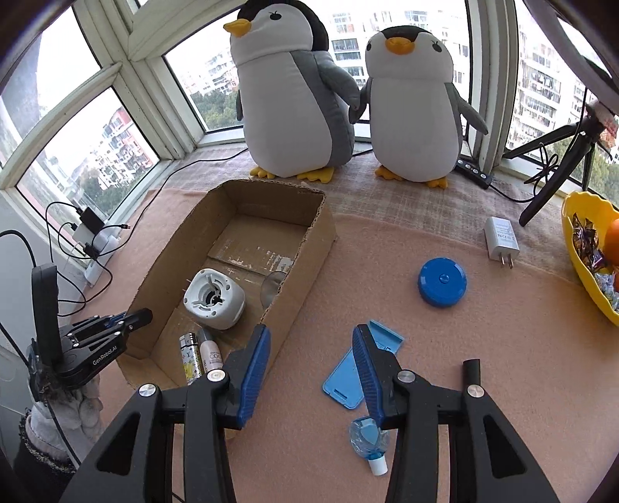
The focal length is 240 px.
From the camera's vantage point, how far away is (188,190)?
0.44 metres

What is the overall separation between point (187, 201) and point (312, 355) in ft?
1.26

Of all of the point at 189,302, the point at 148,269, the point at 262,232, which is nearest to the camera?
the point at 189,302

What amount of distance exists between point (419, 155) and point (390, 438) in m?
0.30

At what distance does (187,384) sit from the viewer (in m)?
0.21

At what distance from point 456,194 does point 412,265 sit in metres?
0.14

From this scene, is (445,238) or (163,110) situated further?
(163,110)

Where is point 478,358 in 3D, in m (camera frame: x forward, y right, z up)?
(0.166, 0.152, -0.081)

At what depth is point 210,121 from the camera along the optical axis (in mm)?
512

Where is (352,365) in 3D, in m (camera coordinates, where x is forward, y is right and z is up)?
(0.193, 0.036, -0.083)

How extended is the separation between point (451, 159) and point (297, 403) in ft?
1.05

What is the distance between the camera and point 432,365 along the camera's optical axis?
177 millimetres

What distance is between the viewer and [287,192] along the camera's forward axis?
0.25 metres

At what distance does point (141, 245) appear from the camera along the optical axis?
1.265ft

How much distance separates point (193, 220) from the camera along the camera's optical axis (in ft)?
0.90

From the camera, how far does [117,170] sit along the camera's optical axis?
44.1 centimetres

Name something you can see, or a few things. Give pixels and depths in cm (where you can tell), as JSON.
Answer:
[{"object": "small clear blue bottle", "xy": [368, 439]}, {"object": "patterned lighter", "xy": [189, 358], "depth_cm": 21.7}, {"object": "small pink bottle", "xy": [210, 354], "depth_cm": 20.7}, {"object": "tripod", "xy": [553, 178]}, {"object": "white charger", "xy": [501, 242], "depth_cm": 19.1}, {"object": "yellow bowl", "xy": [573, 232]}]

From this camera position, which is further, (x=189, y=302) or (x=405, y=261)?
(x=405, y=261)
